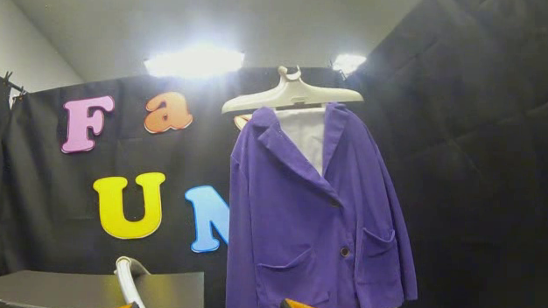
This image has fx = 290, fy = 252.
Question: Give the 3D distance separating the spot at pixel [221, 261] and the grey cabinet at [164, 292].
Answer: Around 0.632 meters

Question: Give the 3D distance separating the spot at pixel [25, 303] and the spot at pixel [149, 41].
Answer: Around 3.092 meters

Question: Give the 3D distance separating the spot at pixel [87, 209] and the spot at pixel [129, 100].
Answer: Around 0.624 meters

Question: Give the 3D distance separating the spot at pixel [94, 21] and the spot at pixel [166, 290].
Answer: Around 2.742 meters

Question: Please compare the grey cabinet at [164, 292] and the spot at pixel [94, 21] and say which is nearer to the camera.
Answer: The grey cabinet at [164, 292]

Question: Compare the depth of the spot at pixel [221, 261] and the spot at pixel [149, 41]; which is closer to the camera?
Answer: The spot at pixel [221, 261]

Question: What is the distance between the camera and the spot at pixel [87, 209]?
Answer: Around 0.966 meters

